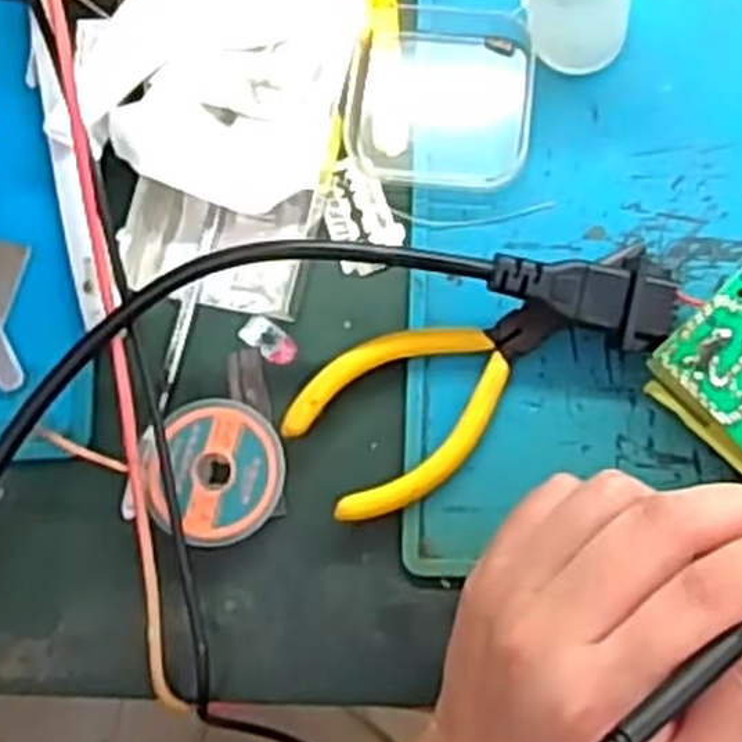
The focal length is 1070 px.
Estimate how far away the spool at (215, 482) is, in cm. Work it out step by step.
Edges: (215, 397), (215, 549)
True size ≈ 5.0 cm
Size in the image = 549 − 397 = 152 px
Depth = focal length × true size ÷ size in the image = 1070 × 5.0 ÷ 152 = 35.2 cm
